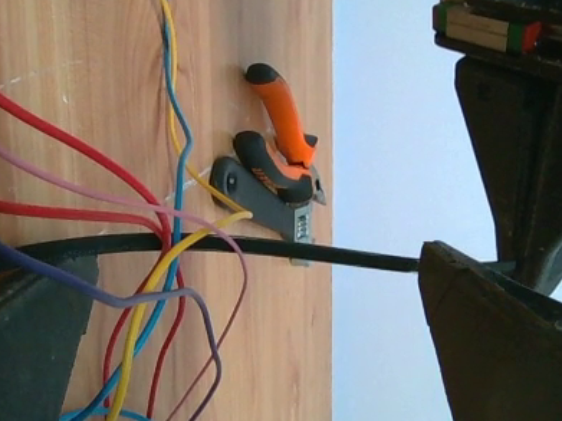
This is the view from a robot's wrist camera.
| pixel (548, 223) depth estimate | 6.1 in. |
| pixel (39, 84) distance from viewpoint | 5.5 in. |
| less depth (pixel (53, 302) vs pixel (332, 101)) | Pixel (53, 302). |
